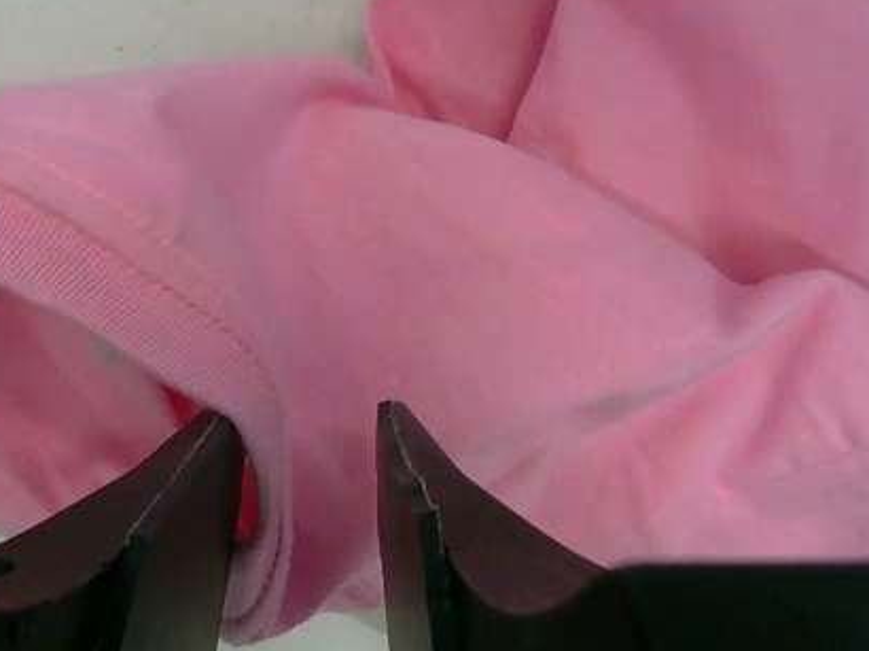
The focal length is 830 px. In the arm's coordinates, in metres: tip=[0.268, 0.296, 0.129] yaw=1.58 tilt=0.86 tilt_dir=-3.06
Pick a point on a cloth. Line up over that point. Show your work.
Cloth: at (783, 60)
Going straight down, the gripper lands at: (334, 393)
Error right in the image ~ 0.108 m
Error up in the image ~ 0.081 m
Image right, in the arm's axes = (cos(yaw), sin(yaw)) = (cos(1.58), sin(1.58)) = (-0.009, 1.000)
Image up, in the arm's axes = (-sin(yaw), cos(yaw)) = (-1.000, -0.009)
Move = error right * image right + error up * image up = 0.108 * (-0.009, 1.000) + 0.081 * (-1.000, -0.009) = (-0.082, 0.107) m
New position = tip + move = (0.268, 0.296) + (-0.082, 0.107) = (0.186, 0.403) m
Length of the move = sqrt((-0.082)**2 + 0.107**2) = 0.135 m
Lined up before the move (within 0.02 m)? 0.135 >= 0.02, so no
